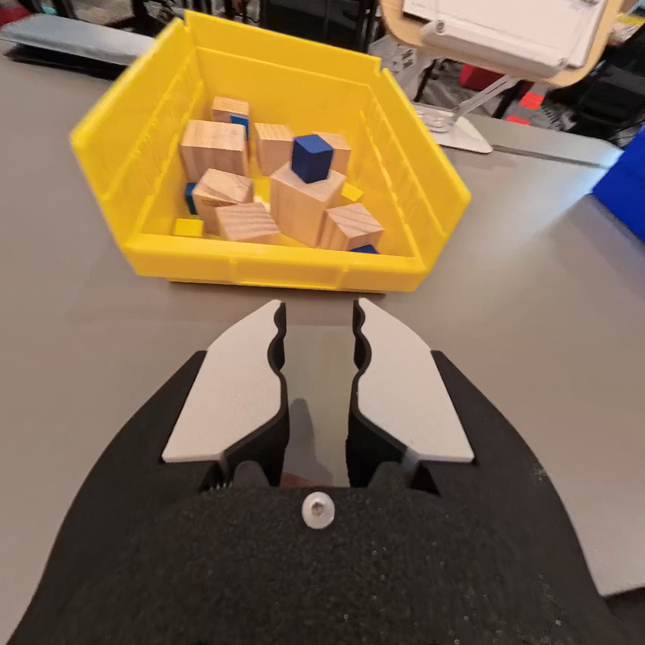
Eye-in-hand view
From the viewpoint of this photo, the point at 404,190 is twenty-three centimetres away.
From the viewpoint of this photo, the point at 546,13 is thirty-six centimetres away.
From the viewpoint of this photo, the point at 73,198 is twenty-five centimetres away.
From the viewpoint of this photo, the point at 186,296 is twenty-one centimetres away.
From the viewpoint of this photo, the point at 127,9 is two hundred sixty-four centimetres away.
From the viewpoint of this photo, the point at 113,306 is nineteen centimetres away.
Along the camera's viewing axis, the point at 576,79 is forty centimetres out.
